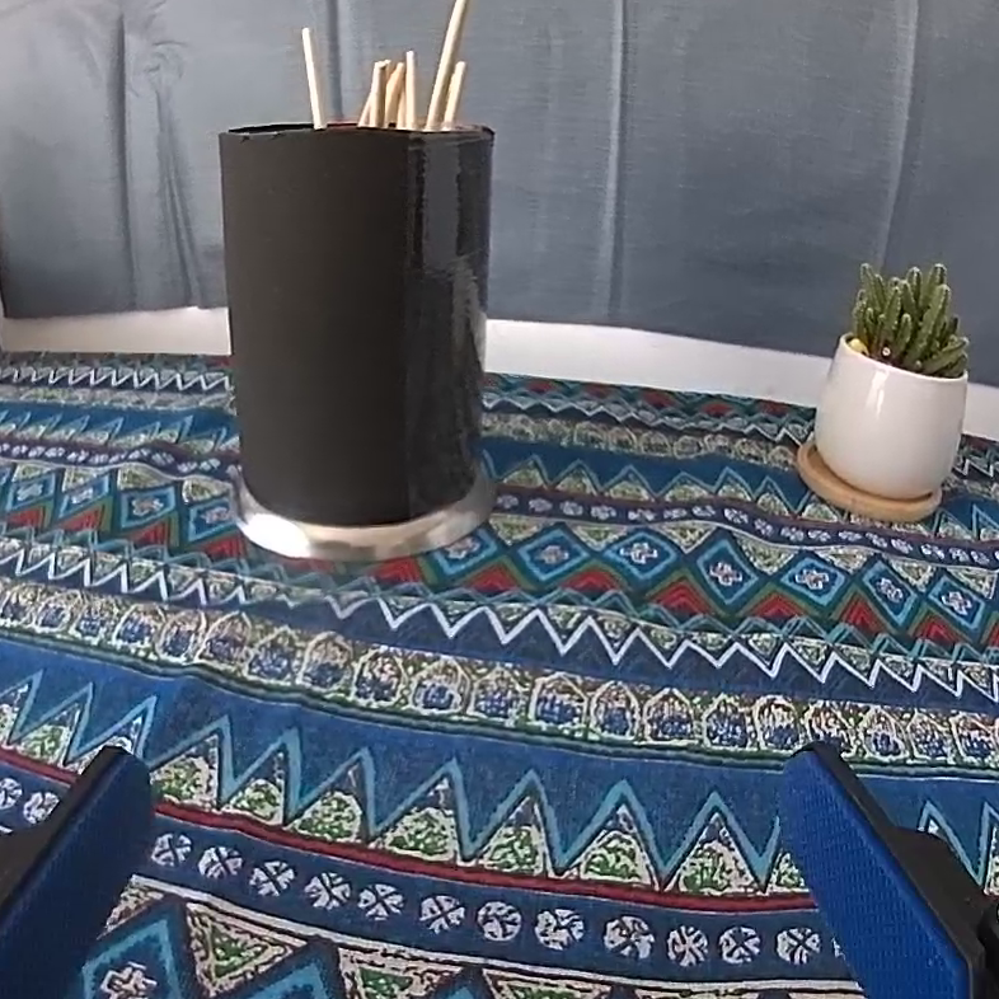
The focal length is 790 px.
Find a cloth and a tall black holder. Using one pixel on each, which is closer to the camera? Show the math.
Cloth: at (468, 992), depth: about 15.4 cm
Tall black holder: at (355, 235), depth: about 25.0 cm
Compare the depths: 15.4 < 25.0
Answer: cloth
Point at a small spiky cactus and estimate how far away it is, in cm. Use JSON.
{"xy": [905, 320], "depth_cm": 32.0}
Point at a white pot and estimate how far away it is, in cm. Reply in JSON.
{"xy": [891, 425], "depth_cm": 32.5}
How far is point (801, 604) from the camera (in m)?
0.280
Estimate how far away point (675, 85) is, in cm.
45.7
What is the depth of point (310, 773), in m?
0.210
